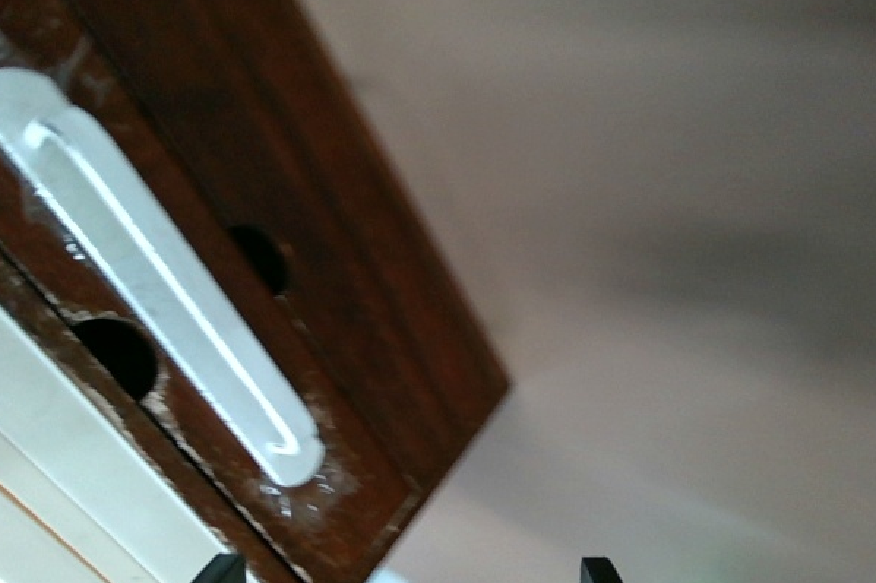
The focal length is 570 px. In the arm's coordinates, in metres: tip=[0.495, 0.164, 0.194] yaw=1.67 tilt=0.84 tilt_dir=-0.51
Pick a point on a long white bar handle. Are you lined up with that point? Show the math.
Long white bar handle: at (163, 281)
Spot straight below the gripper: (643, 203)
Gap right in the image: about -0.154 m
Gap up in the image: about 0.002 m
Image right, in the arm's axes = (cos(yaw), sin(yaw)) = (cos(1.67), sin(1.67)) = (-0.099, 0.995)
Image up, in the arm's axes = (-sin(yaw), cos(yaw)) = (-0.995, -0.099)
Move = gap right * image right + gap up * image up = -0.154 * (-0.099, 0.995) + 0.002 * (-0.995, -0.099) = (0.013, -0.153) m
New position = tip + move = (0.495, 0.164) + (0.013, -0.153) = (0.508, 0.011) m
Length of the move = sqrt(0.013^2 + (-0.153)^2) = 0.154 m
Lined up (within 0.02 m)? 0.154 >= 0.02, so no
